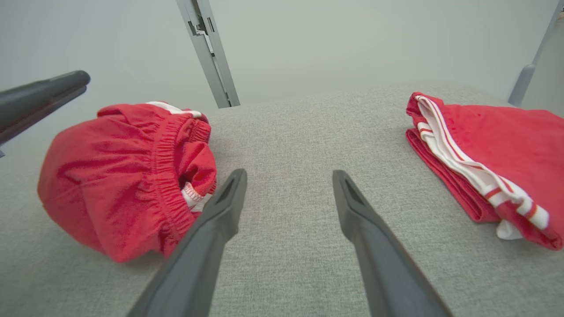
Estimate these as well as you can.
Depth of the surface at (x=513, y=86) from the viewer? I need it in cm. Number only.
68.8
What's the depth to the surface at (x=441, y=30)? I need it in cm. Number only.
59.4
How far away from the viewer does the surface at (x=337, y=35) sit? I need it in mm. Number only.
604
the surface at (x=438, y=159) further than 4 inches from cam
Yes.
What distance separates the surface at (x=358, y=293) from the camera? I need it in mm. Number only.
142
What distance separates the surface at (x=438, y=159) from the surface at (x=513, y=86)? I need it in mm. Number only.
816
